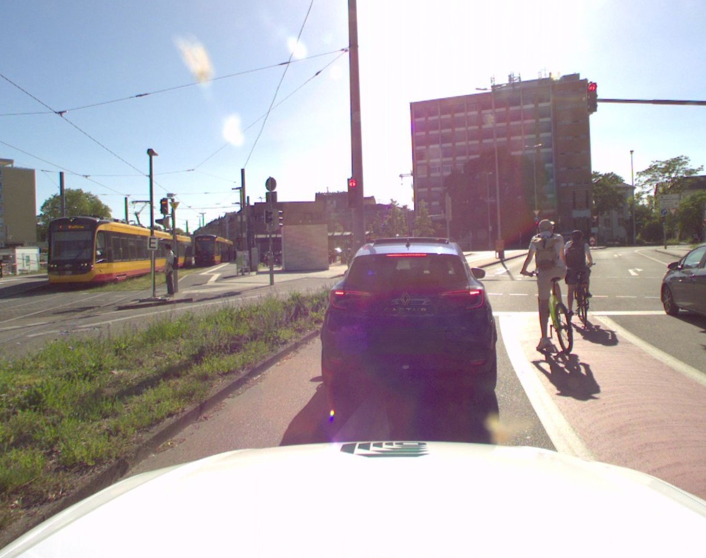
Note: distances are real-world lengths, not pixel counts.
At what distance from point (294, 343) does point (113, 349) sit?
7.80 ft

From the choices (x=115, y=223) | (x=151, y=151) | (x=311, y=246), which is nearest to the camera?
(x=151, y=151)

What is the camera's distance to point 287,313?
31.3 feet

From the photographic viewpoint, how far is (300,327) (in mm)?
8850

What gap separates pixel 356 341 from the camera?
514 centimetres

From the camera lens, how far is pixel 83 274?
24737mm

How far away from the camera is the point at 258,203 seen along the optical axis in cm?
6906

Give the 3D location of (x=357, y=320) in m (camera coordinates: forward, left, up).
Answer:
(5.12, -0.05, -0.38)

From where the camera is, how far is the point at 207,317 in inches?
373

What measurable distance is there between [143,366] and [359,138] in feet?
31.7

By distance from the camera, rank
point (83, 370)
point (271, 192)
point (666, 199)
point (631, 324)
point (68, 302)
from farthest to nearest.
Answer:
point (666, 199) > point (271, 192) > point (68, 302) > point (631, 324) > point (83, 370)

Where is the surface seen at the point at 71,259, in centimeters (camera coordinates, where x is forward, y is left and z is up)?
(2496, 1300, 97)

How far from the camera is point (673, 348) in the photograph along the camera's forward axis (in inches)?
286

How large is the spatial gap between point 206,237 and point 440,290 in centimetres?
5363

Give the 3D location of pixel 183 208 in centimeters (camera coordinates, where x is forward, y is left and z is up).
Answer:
(1991, 632, 264)

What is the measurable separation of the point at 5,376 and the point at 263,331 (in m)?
3.39

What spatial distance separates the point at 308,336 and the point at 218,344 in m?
1.89

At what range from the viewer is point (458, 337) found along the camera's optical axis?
5.00 meters

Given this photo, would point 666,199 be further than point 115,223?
Yes

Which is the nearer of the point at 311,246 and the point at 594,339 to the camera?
the point at 594,339

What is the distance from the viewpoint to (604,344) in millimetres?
7533

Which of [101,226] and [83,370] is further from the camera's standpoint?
[101,226]

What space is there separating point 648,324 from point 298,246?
25104mm
